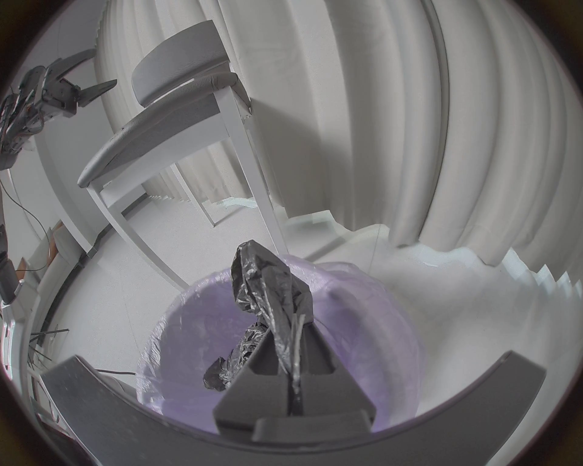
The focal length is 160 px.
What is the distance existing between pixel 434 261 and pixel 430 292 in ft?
0.318

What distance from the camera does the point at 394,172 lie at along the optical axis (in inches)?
11.40

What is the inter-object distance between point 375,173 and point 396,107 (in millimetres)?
150

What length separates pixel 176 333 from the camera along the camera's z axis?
12.8 centimetres

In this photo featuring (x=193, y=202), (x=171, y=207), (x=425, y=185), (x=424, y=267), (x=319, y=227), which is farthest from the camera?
(x=171, y=207)

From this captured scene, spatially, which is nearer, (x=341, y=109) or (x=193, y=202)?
(x=341, y=109)

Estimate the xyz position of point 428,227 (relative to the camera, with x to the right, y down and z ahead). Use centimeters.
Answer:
(34.1, -1.6, 31.1)

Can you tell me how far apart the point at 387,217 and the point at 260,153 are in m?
0.428

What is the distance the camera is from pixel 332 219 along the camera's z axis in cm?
55.2

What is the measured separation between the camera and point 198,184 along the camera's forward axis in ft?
2.914

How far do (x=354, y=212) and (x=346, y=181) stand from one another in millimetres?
88

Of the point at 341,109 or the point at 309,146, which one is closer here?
the point at 341,109

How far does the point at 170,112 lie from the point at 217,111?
0.066m

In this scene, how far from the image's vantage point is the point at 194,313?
14.4cm

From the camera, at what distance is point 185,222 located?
846 mm

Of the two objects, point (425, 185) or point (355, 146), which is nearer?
point (425, 185)

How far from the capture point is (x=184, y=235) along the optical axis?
2.390 feet

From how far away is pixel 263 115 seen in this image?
13.47 inches

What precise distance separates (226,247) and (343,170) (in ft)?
1.568

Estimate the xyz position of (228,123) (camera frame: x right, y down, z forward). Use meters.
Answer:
(-0.087, -0.154, 0.182)

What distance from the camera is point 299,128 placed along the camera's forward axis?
36.9cm

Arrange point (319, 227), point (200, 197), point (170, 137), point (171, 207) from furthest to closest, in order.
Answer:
point (171, 207), point (200, 197), point (319, 227), point (170, 137)

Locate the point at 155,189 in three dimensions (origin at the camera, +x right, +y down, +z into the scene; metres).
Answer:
(-1.647, -0.533, 1.491)
